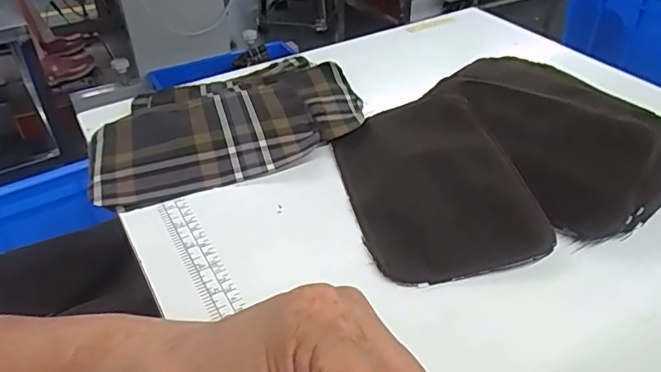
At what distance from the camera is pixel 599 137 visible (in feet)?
1.445

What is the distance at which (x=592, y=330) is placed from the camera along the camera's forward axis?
0.328m

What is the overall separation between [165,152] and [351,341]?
0.343 metres

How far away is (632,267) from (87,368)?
13.34 inches

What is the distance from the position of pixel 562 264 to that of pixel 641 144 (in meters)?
0.144

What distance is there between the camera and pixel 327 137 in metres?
0.488

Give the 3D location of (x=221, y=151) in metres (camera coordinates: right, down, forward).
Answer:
(-0.094, -0.030, 0.465)

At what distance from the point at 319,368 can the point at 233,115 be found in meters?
0.369

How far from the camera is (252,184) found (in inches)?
17.63

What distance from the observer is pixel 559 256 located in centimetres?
37.4

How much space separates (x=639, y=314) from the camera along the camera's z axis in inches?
13.21

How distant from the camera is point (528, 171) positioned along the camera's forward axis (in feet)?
1.394

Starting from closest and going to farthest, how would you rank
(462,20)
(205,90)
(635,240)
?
(635,240), (205,90), (462,20)

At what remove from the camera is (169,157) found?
46.0 centimetres

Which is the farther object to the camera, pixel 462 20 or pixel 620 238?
pixel 462 20

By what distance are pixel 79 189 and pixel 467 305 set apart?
59.6 cm

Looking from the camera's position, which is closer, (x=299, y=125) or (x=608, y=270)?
(x=608, y=270)

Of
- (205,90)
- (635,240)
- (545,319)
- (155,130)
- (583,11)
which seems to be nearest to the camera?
(545,319)

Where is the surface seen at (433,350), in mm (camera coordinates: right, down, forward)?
(62, 98, 321)

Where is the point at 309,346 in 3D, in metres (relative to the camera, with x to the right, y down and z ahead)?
(-0.006, 0.049, 0.166)

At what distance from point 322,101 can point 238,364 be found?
377mm

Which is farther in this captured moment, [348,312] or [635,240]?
[635,240]

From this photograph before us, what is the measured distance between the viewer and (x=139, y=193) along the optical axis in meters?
0.433
